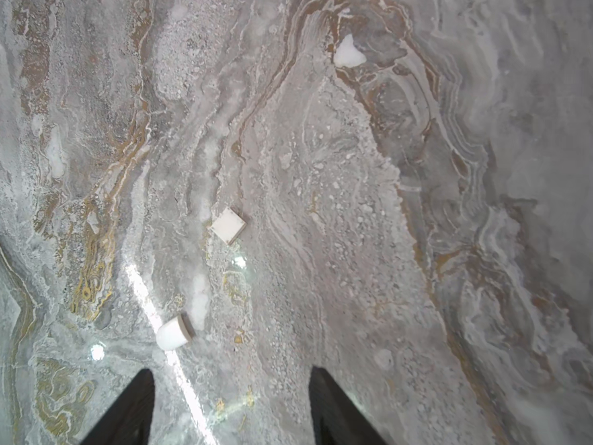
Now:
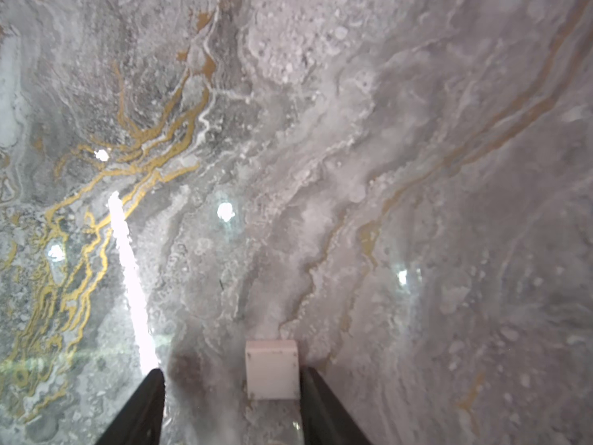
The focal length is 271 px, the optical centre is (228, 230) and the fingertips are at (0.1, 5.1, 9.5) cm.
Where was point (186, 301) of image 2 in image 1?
[161, 215]
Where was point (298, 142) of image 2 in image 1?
[192, 120]
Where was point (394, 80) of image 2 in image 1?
[225, 78]
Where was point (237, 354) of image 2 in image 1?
[194, 232]
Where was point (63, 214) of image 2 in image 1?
[92, 197]
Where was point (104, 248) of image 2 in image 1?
[115, 206]
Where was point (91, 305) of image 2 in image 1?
[115, 238]
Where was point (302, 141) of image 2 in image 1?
[194, 119]
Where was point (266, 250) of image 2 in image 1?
[192, 174]
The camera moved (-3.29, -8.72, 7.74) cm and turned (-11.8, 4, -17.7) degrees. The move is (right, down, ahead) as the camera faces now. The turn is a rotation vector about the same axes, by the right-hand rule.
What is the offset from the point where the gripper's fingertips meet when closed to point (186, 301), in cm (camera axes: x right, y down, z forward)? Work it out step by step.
Same point in image 1: (161, 215)
Lens distortion: small
Without the rotation = (161, 215) rotated by (11.8, -4, 17.7) degrees = (155, 133)
Parallax in y = 133 − 301 = -168 px
Pixels from centre = 133 − 230 = -97 px
Depth = (focal length × move down − pixels from centre × move ahead) ÷ parallax = (271 × (-8.72) − (-97) × 7.74) ÷ (-168) = (-2363.12 − (-750.78)) ÷ (-168) = -1612.34 ÷ (-168) = 9.6 cm
Right of the camera = (x − centre x) × depth ÷ focal length = (186 − 228) × 9.6 ÷ 271 = -1.5 cm
Down from the camera = (y − centre y) × depth ÷ focal length = (301 − 230) × 9.6 ÷ 271 = 2.5 cm
Offset = (right, down, depth) − fingertips = (-1.5, 2.5, 9.6) − (0.1, 5.1, 9.5) = (-1.6, -2.6, 0.1) cm
Would closing now pinch that exact spot? no
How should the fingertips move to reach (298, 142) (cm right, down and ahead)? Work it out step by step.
Same point in image 1: (192, 120)
Lens distortion: small, but non-square pixels can throw off triangulation
Depth ≈ 9.3 cm
Right of the camera ≈ 2.4 cm
Down from the camera ≈ -2.8 cm
Offset = (right, down, depth) − fingertips = (2.4, -2.8, 9.3) − (0.1, 5.1, 9.5) = (2.3, -7.9, -0.2) cm
Would closing now pinch that exact spot? no
